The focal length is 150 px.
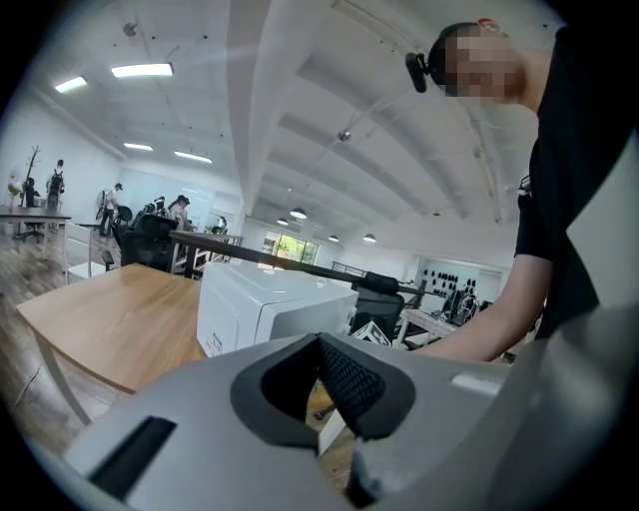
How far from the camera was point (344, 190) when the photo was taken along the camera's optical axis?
15.625ft

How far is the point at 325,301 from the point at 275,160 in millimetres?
4826

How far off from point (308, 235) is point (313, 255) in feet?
2.751

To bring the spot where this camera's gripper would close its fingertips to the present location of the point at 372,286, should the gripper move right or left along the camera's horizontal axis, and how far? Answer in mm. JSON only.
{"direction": "right", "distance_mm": 517}

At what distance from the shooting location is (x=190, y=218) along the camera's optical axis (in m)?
3.932

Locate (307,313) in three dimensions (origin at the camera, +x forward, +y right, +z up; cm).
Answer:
(27.8, -2.4, -10.7)

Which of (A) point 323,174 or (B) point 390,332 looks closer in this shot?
(B) point 390,332

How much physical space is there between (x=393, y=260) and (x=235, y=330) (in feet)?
19.510

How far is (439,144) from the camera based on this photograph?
2000mm

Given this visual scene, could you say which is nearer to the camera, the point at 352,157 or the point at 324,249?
the point at 352,157

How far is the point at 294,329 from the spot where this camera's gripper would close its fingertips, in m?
0.172

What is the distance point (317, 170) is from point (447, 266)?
19.014 ft

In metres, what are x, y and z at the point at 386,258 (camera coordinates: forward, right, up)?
(5.513, 2.584, -0.042)

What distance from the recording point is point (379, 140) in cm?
252.8

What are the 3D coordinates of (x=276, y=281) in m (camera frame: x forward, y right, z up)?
(0.394, -0.116, -0.065)

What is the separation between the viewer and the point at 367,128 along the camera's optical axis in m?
2.302

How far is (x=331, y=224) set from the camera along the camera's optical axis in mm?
6001

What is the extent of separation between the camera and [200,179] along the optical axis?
3864mm

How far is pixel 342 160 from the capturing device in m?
3.476

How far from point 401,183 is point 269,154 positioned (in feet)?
12.686

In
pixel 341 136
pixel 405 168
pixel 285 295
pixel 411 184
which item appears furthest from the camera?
pixel 411 184

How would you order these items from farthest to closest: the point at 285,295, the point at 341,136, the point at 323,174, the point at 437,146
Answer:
the point at 323,174 → the point at 437,146 → the point at 341,136 → the point at 285,295

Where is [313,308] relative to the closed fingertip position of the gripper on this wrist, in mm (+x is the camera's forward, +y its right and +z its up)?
(181, -21, -48)

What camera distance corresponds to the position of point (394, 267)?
5337 millimetres

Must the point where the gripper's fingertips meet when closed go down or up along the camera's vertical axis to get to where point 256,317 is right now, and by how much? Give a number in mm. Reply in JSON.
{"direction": "down", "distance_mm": 41}

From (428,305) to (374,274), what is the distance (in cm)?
118.6

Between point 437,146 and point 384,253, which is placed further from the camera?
point 384,253
